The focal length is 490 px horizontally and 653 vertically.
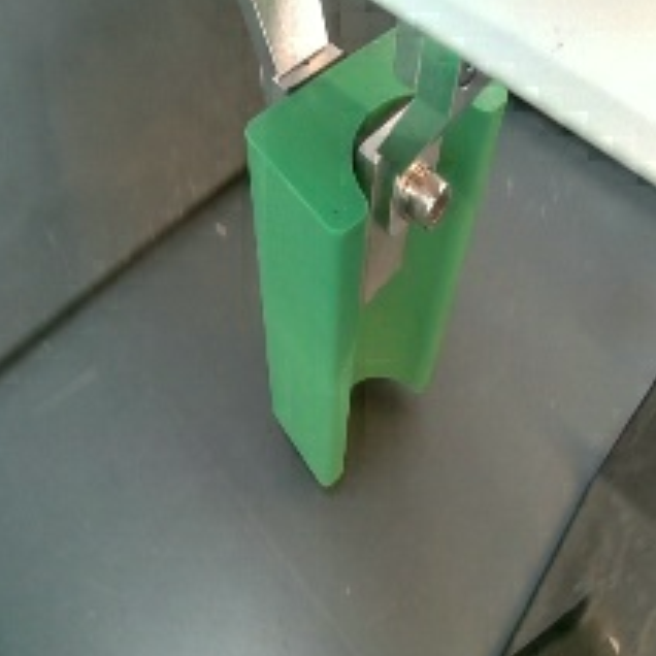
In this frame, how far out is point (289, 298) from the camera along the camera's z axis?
144 mm

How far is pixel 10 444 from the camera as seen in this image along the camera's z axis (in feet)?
0.655

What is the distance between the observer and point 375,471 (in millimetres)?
196

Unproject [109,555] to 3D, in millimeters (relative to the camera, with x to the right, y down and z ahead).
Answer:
(-83, 65, 179)

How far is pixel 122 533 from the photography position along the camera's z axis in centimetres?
18.3

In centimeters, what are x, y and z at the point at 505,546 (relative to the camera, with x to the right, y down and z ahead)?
(6.7, 6.1, 18.3)

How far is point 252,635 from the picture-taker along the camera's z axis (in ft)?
0.548

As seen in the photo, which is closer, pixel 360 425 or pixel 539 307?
pixel 360 425

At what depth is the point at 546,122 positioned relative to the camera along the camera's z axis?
0.302 metres

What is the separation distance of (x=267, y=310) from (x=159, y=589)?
0.289ft

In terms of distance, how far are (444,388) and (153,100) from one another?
7.01 inches

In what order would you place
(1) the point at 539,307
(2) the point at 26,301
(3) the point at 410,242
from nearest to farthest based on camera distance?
(3) the point at 410,242
(2) the point at 26,301
(1) the point at 539,307

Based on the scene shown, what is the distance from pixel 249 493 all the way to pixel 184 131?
147 mm

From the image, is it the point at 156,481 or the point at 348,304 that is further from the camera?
the point at 156,481

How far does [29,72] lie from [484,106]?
0.199 m

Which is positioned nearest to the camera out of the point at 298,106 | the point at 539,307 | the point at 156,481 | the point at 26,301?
the point at 298,106

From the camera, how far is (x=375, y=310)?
18.1cm

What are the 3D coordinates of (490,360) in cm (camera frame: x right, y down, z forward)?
(7.3, 1.1, 22.1)

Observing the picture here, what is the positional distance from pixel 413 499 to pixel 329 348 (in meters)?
0.076

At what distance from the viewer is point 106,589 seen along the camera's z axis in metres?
0.173

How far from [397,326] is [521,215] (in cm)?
11.8

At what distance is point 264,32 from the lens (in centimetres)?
12.9

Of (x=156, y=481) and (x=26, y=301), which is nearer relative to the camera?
(x=156, y=481)
